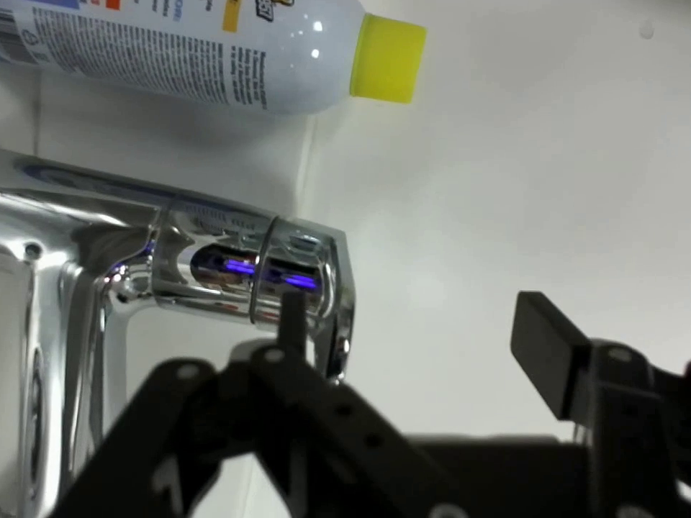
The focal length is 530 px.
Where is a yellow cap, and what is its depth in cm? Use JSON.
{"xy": [391, 40], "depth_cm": 22.0}
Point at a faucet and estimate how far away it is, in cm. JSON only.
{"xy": [116, 245], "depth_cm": 22.8}
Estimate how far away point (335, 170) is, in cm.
29.6
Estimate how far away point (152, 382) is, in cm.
11.0
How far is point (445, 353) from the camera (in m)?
0.317
